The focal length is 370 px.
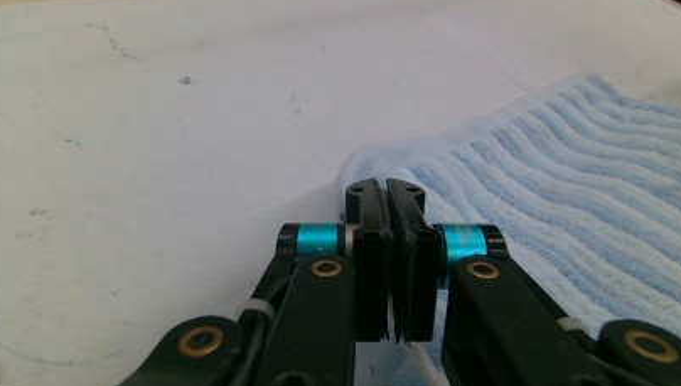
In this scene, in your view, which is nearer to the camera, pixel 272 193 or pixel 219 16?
pixel 272 193

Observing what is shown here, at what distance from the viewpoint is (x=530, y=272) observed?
138 mm

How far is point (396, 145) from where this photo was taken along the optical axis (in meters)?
0.179

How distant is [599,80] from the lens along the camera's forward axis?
254 mm

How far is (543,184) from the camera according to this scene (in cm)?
18.1

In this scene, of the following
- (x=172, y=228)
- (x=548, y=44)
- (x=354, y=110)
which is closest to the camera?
(x=172, y=228)

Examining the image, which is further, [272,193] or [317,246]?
[272,193]

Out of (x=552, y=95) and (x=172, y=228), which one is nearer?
(x=172, y=228)

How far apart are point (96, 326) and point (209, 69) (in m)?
0.135

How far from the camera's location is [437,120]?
0.662 ft

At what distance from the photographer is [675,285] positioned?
0.145 m

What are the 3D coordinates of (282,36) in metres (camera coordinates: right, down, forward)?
(-0.036, -0.097, 0.227)

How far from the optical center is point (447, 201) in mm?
162

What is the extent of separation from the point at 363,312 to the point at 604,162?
0.188 meters

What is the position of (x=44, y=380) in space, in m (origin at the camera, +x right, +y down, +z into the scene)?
(-0.082, 0.052, 0.102)

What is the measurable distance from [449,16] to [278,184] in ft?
0.712

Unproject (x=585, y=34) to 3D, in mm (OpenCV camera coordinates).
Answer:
(212, -137, 310)

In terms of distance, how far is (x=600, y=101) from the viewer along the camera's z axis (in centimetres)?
23.9

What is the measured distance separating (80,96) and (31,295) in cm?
9.6

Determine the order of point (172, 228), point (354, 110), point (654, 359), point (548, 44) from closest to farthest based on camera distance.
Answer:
point (654, 359), point (172, 228), point (354, 110), point (548, 44)

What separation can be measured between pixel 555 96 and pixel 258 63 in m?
0.188

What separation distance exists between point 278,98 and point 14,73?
0.395ft

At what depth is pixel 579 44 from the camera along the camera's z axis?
0.296 metres
